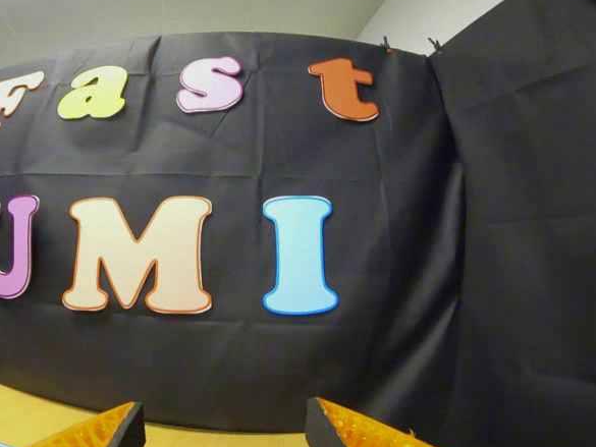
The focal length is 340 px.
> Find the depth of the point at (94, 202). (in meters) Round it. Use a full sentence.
Measured from the camera, the point at (94, 202) is 0.70 m away.
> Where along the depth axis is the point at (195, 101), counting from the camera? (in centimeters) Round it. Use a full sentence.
The estimated depth of the point at (195, 101) from the camera is 85 cm.
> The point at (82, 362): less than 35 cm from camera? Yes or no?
No
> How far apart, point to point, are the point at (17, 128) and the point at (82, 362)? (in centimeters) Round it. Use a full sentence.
The point at (82, 362) lies at a distance from the point at (17, 128) of about 85 cm.
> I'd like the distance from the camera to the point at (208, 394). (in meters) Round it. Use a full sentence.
From the viewpoint of this photo, the point at (208, 394) is 0.64 m away.
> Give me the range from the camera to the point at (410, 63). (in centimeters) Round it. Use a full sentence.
Seen from the camera, the point at (410, 63) lies at a depth of 102 cm.
